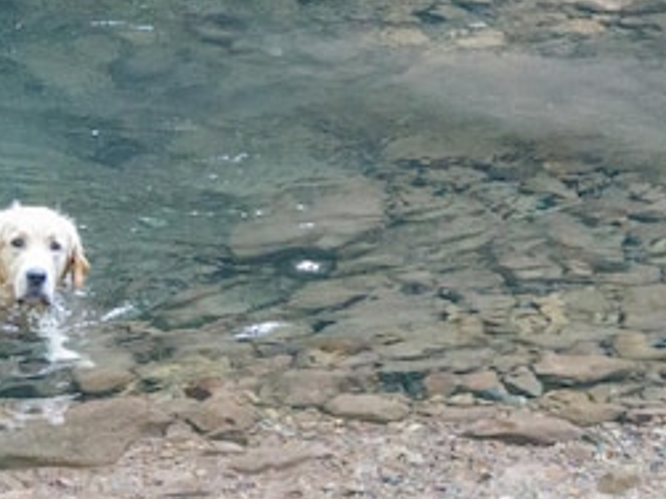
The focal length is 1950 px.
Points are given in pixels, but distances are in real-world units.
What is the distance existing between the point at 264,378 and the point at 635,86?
2.67 m

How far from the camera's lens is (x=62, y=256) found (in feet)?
20.7

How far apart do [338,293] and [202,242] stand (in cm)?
63

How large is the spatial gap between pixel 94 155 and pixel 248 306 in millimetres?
1321

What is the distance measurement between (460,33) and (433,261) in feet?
6.88

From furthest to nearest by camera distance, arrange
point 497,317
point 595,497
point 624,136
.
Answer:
point 624,136, point 497,317, point 595,497

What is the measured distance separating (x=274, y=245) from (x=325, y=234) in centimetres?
18

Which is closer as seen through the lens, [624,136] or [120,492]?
[120,492]

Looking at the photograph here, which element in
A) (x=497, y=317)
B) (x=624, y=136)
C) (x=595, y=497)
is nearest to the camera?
(x=595, y=497)

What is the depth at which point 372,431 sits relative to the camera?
5.57 metres

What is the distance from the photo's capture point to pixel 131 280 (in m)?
6.63

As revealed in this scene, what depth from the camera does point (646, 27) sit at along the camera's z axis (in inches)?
335

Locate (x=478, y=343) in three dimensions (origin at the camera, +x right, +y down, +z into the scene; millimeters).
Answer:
(449, 289, 6090)

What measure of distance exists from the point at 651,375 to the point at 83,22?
12.0 ft

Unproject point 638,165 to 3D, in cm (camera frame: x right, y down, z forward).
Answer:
(112, -31, 723)

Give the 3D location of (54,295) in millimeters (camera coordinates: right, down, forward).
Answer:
(-914, 153, 6378)

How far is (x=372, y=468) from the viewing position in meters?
5.34

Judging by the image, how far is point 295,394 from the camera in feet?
19.0

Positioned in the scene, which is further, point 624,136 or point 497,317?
point 624,136

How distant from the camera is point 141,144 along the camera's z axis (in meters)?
7.45

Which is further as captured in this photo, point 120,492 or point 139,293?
point 139,293

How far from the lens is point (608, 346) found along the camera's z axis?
6.04 m

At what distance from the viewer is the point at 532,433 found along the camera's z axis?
552 cm
